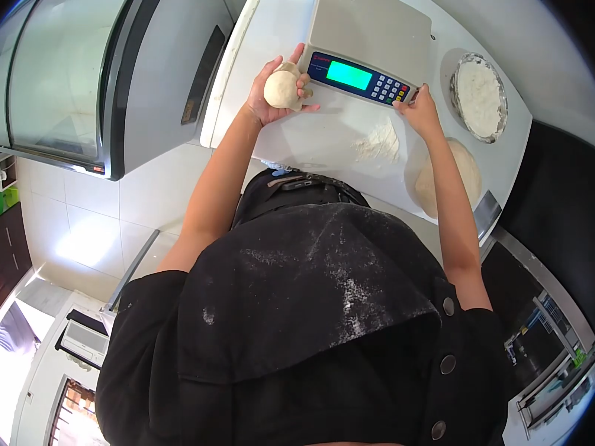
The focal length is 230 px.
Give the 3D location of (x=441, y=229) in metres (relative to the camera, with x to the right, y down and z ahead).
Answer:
(0.236, 0.007, 0.321)

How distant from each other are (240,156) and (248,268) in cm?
23.2

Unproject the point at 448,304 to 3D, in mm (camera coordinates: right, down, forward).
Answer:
(115, 59, 136)

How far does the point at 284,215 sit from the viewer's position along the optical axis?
0.553 feet

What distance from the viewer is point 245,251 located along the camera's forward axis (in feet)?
0.49

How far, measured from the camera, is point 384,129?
1.342 ft

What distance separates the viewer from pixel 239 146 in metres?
0.32

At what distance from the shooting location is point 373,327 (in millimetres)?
87

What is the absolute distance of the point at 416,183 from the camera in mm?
468

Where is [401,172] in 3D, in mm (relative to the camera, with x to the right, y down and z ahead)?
(231, -112, 459)

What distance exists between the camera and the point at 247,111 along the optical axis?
0.33 metres

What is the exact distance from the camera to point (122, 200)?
1196 mm

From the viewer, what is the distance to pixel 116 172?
0.43m
